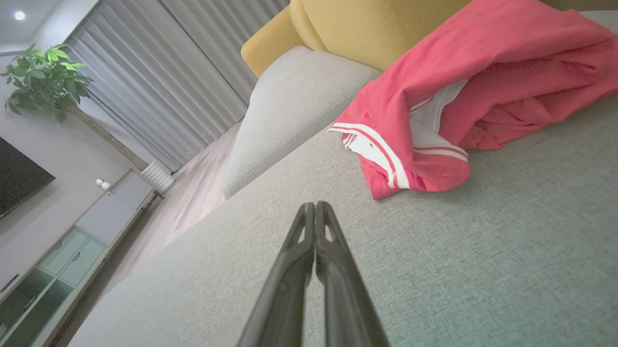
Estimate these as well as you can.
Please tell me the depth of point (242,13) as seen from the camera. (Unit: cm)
Approximately 333.3 cm.
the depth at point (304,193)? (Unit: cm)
Approximately 30.6 cm.
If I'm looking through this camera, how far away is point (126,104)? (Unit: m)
Approximately 3.630 m.
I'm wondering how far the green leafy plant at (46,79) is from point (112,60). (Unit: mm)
Approximately 959 mm.
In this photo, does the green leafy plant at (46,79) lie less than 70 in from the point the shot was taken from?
No.
